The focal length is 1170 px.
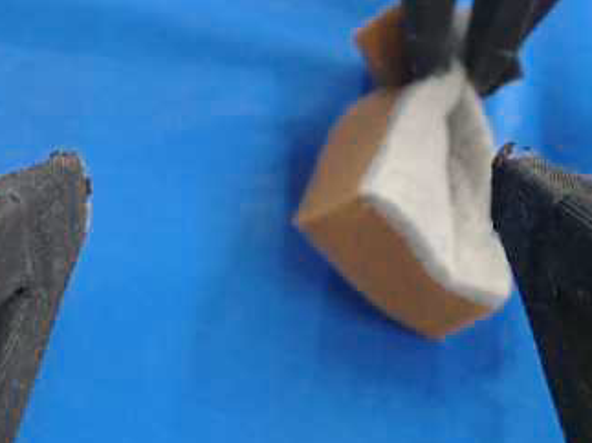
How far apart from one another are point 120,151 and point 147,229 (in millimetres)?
28

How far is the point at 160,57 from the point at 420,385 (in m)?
0.130

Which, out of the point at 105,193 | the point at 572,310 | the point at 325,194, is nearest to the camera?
the point at 572,310

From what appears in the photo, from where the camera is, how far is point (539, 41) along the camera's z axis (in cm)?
39.0

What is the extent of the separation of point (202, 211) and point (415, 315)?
0.073 m

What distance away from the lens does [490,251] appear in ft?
0.987

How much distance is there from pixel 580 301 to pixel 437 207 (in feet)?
0.514

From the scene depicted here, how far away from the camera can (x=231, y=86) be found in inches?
14.35

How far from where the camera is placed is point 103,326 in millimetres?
323

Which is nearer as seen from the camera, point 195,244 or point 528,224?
point 528,224

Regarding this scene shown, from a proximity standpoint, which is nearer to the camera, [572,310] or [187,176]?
[572,310]

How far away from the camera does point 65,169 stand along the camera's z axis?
15.4 centimetres

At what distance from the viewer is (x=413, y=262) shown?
29.2 centimetres

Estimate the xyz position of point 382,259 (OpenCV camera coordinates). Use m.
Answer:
(0.022, 0.009, 0.296)

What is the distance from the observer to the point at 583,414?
134 millimetres

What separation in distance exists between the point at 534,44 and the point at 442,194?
4.59 inches

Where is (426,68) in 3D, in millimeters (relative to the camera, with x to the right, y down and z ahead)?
(35, -41, 314)

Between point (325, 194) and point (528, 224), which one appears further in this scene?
point (325, 194)

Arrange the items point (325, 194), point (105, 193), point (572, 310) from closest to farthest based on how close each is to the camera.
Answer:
point (572, 310)
point (325, 194)
point (105, 193)

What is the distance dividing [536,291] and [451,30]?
0.169 meters

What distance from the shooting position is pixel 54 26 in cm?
36.7

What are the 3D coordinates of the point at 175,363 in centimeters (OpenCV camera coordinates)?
(-3.3, 3.9, 32.1)

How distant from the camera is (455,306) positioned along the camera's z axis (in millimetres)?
302
